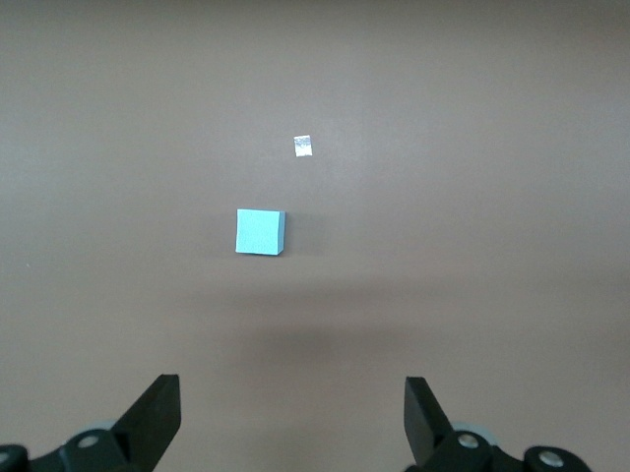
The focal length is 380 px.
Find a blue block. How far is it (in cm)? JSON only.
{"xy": [260, 233], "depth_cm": 53.1}
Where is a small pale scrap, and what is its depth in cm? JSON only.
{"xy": [303, 146], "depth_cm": 57.5}
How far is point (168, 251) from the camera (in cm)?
59.7
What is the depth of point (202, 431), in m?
0.625
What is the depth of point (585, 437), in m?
0.607
